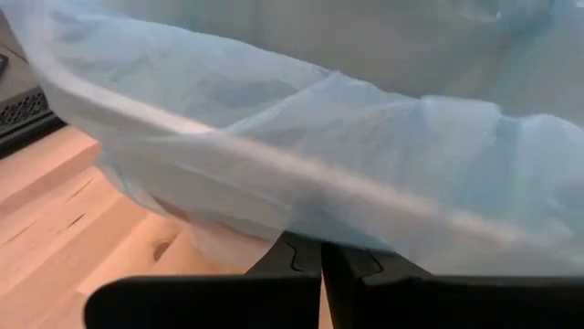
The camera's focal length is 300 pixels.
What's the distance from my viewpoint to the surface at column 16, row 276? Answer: about 27 cm
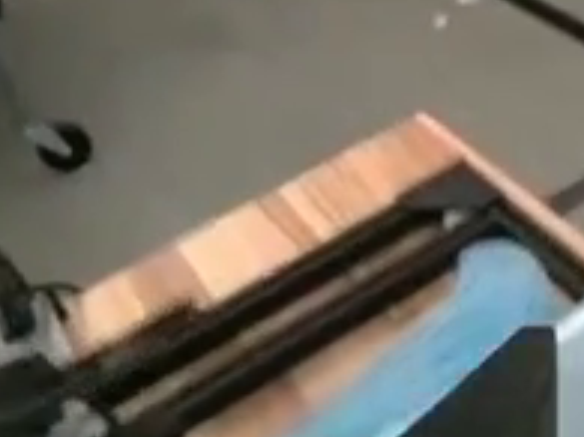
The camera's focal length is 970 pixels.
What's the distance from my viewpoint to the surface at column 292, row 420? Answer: about 62 cm
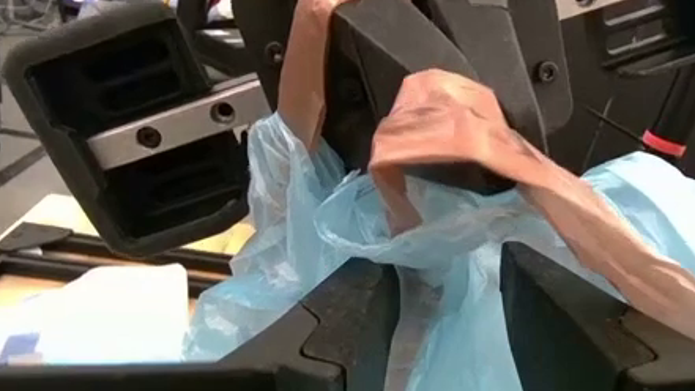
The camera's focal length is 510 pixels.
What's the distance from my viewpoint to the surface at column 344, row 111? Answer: about 11 cm
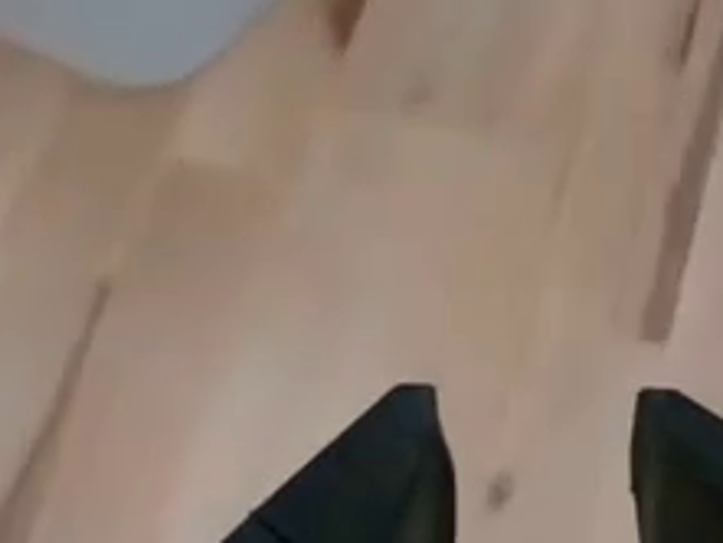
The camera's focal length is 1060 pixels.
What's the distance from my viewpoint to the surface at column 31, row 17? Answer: about 34 cm
